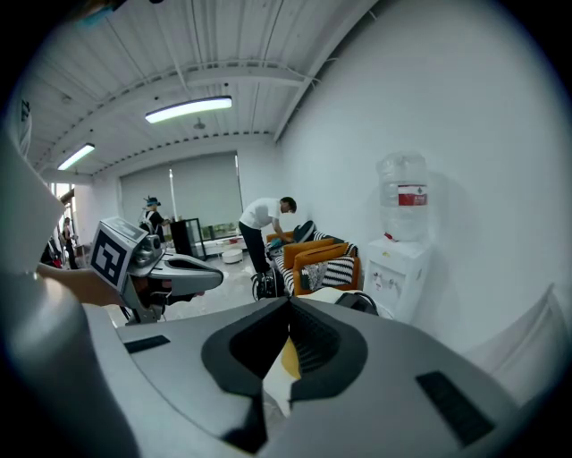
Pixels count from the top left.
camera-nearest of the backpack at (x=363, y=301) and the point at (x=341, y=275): The backpack at (x=363, y=301).
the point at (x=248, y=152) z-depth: 2.8 metres.
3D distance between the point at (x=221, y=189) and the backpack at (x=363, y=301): 3.3 metres.
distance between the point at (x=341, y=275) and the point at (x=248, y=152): 3.2 metres.
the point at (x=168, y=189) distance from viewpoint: 2.5 metres.
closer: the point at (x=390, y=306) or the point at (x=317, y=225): The point at (x=390, y=306).
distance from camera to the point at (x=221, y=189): 2.9 metres.
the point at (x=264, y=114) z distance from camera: 2.1 metres.
